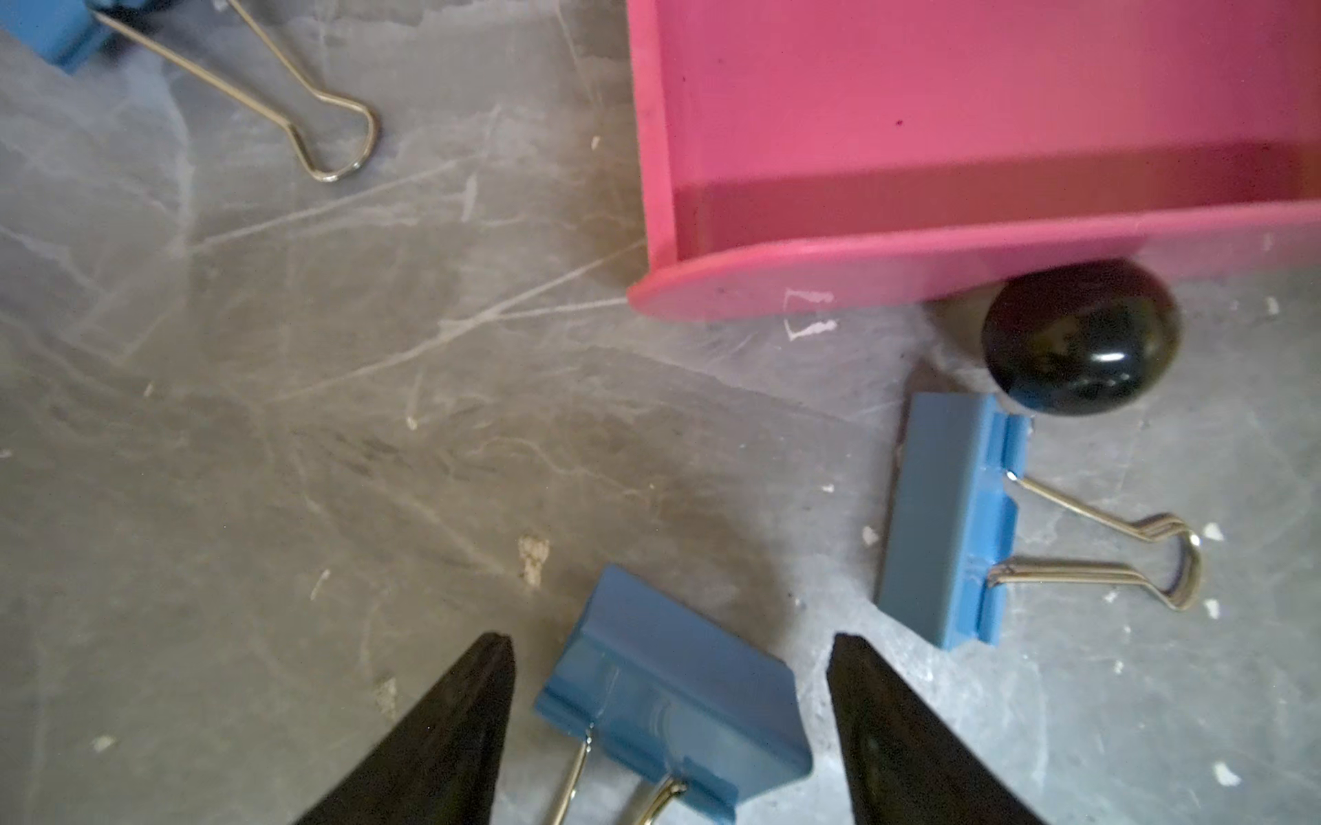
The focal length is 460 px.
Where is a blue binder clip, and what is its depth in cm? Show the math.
Position in the image: (662, 691)
Opposite edges: (549, 677), (765, 791)
Size in the image = √((765 − 549)² + (791 − 677)²) = 244 px
Real size ≈ 4.9 cm
Distance from the camera = focal length × real size ÷ size in the image = 460 × 4.9 ÷ 244 = 9.2 cm
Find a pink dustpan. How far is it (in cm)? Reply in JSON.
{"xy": [887, 152], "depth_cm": 11.2}
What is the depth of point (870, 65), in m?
0.11
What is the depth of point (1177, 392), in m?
0.12
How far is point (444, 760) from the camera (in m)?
0.07
